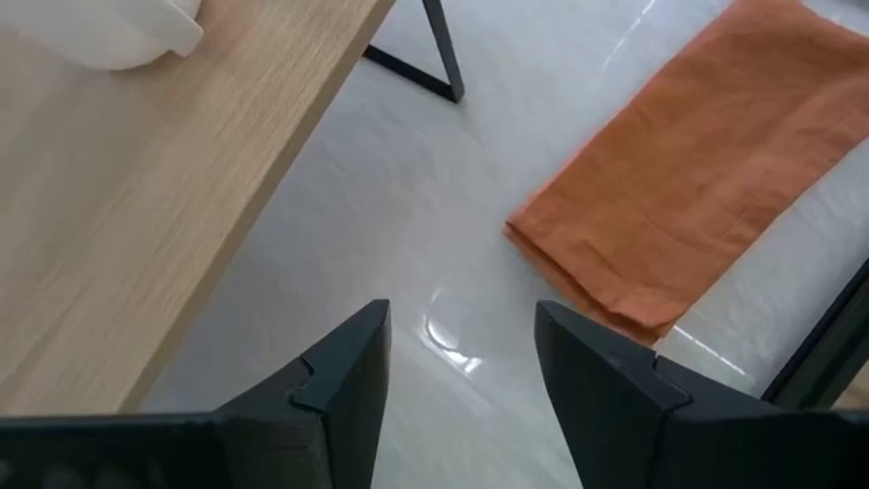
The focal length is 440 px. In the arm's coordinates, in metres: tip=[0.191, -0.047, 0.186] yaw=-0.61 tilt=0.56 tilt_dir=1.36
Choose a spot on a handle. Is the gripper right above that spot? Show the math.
Handle: pixel (160, 27)
Where the gripper would land: (518, 313)
Gap right in the image ≈ -0.109 m
Gap up in the image ≈ 0.098 m
Image right, in the arm's axes = (cos(yaw), sin(yaw)) = (cos(-0.61), sin(-0.61)) = (0.820, -0.573)
Image up, in the arm's axes = (-sin(yaw), cos(yaw)) = (0.573, 0.820)
Move = gap right · image right + gap up · image up = -0.109 · (0.820, -0.573) + 0.098 · (0.573, 0.820) = (-0.033, 0.143) m
Target = tip + move = (0.191, -0.047) + (-0.033, 0.143) = (0.158, 0.096) m
Length of the move = √((-0.033)² + 0.143²) = 0.147 m
Lined up (within 0.02 m)? 0.147 ≥ 0.02, so no
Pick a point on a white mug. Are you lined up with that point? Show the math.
White mug: pixel (110, 34)
Where the gripper would land: (518, 313)
Gap right in the image ≈ -0.144 m
Gap up in the image ≈ 0.109 m
Image right, in the arm's axes = (cos(yaw), sin(yaw)) = (cos(-0.61), sin(-0.61)) = (0.820, -0.573)
Image up, in the arm's axes = (-sin(yaw), cos(yaw)) = (0.573, 0.820)
Move = gap right · image right + gap up · image up = -0.144 · (0.820, -0.573) + 0.109 · (0.573, 0.820) = (-0.056, 0.172) m
Target = tip + move = (0.191, -0.047) + (-0.056, 0.172) = (0.135, 0.125) m
Length of the move = √((-0.056)² + 0.172²) = 0.181 m
Lined up (within 0.02 m)? 0.181 ≥ 0.02, so no
